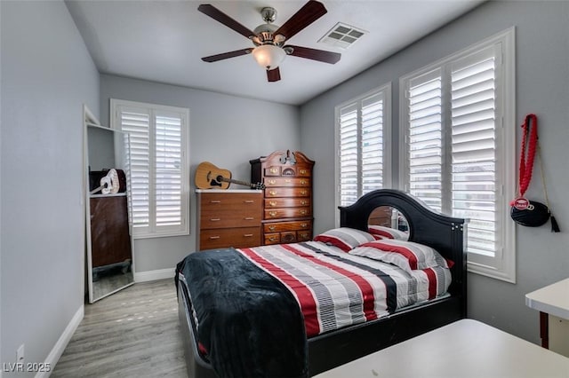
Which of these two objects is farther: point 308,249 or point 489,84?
point 308,249

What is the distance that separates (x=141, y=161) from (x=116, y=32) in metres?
1.68

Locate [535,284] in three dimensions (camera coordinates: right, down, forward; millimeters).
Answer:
(1826, 695, 1934)

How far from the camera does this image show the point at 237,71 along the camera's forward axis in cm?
347

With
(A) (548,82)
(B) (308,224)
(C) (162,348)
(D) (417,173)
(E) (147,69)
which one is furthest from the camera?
(B) (308,224)

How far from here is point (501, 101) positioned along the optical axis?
2.10m

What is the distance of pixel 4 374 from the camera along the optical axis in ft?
4.40

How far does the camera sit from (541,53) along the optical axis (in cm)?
191

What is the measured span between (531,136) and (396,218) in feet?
4.28

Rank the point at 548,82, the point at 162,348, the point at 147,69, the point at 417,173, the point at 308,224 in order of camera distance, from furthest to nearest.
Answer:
the point at 308,224, the point at 147,69, the point at 417,173, the point at 162,348, the point at 548,82

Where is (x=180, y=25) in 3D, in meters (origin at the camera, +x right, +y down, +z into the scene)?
(-0.98, -1.55, 2.51)

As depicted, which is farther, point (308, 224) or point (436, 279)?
point (308, 224)

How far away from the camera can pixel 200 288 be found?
1.74 meters

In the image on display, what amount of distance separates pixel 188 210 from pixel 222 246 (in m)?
0.82

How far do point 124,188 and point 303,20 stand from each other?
3.10 metres

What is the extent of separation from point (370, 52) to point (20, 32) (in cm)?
297

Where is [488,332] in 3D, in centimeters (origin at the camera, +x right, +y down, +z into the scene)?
(70, 49, 92)

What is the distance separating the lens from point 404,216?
2.73 m

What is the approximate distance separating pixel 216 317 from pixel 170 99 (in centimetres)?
357

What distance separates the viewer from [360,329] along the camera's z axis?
1.71 meters

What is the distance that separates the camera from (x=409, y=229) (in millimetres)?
2686

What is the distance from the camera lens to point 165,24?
2498mm

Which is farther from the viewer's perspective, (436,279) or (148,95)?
(148,95)
